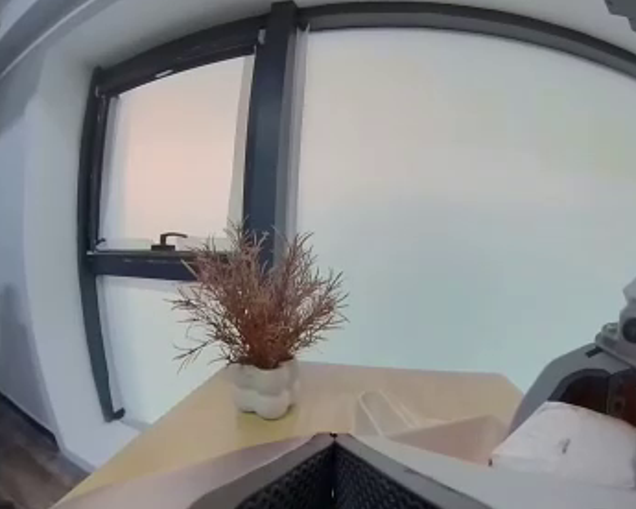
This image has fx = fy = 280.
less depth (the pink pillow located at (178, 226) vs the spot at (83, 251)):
No pink pillow visible
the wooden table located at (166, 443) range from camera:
0.299 m
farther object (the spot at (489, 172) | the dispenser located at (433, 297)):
Not in this picture
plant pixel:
(260, 308)
